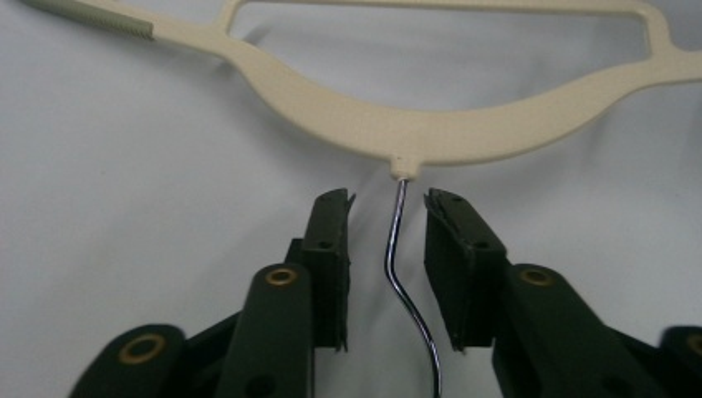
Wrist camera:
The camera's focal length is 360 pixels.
[request] Depth reading at the thin chrome hook located at (393, 246)?
[reply] ~10.0 centimetres
[request] Can you estimate how far the thin chrome hook located at (393, 246) is from the surface at (295, 204)?
[reply] ~3.9 centimetres
[request] From this vantage point, how far off is the surface at (368, 45)?
[reply] ~15.6 centimetres
[request] Nearer to camera: the surface at (419, 309), or the surface at (153, 150)?
[reply] the surface at (419, 309)
[request] Which is nearer in depth, the surface at (118, 297) or the surface at (161, 62)?
[reply] the surface at (118, 297)
[request] distance from the surface at (419, 309) to the surface at (454, 377)?
[reply] ~2.1 centimetres
[request] If you measured straight from the surface at (368, 45) to the surface at (161, 62) with a ruler, what would you get?
[reply] ~8.6 centimetres
[request] how far is it the surface at (153, 150) to the surface at (118, 297)
[reply] ~5.2 centimetres
